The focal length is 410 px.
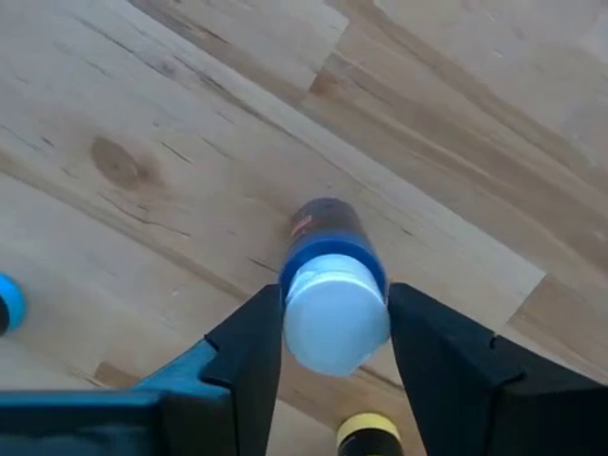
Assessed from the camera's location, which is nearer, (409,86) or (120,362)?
(409,86)

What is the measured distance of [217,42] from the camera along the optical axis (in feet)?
0.59

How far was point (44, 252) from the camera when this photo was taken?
20.4 centimetres

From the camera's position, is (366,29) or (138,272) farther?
(138,272)

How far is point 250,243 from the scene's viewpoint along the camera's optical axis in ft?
0.66

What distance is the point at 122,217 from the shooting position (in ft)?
0.65

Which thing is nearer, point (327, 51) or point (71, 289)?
point (327, 51)

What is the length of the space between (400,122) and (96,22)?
0.466 feet

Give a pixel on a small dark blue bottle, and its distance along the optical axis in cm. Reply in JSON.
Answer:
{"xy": [327, 272], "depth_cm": 10.3}

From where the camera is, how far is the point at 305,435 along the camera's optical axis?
0.23m

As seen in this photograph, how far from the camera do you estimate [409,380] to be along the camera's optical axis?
90mm

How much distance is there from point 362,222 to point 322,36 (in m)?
0.09

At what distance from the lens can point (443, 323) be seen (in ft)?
0.26

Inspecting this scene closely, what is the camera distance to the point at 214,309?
210 mm

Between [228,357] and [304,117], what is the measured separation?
0.14 metres

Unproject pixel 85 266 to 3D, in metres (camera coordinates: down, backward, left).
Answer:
(0.020, -0.206, 0.110)

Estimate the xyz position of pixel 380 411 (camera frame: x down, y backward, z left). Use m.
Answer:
(0.100, -0.223, -0.042)

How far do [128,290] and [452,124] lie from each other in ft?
0.58
